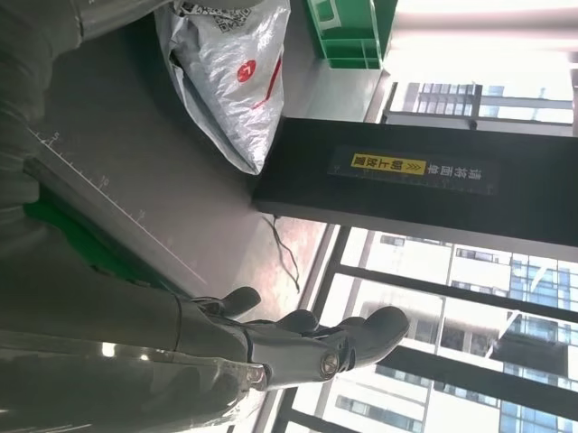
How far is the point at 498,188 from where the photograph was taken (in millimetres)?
436

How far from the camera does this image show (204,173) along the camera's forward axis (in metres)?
0.408

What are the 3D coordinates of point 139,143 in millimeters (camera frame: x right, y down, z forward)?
(-120, -59, 319)

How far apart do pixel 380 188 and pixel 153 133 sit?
27.6 centimetres

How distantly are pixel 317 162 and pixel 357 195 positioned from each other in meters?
0.074

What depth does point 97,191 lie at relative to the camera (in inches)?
11.47

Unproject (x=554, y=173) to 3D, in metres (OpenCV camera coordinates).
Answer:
(0.299, -0.048, 0.424)

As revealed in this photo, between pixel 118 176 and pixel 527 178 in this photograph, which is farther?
pixel 527 178

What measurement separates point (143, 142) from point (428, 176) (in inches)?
12.83

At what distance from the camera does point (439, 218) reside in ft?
1.449

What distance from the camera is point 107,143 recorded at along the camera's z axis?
291 mm

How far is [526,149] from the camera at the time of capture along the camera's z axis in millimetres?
450

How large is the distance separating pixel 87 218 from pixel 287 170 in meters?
0.282

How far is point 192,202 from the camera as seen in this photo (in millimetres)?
397

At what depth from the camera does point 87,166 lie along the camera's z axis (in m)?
0.279

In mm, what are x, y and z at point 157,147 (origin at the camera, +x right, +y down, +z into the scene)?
(-112, -59, 338)

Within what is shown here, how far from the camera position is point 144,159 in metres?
0.327

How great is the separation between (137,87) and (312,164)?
10.35 inches

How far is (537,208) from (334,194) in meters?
0.230
